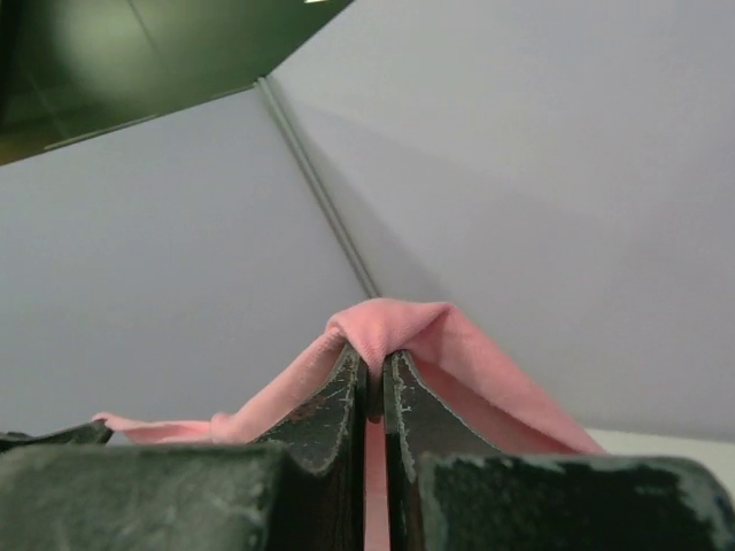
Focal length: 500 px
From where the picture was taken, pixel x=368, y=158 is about 105 cm away.
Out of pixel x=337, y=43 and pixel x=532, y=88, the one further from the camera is pixel x=337, y=43.
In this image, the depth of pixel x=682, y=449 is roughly 82 cm.
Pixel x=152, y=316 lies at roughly 96 cm from the camera.
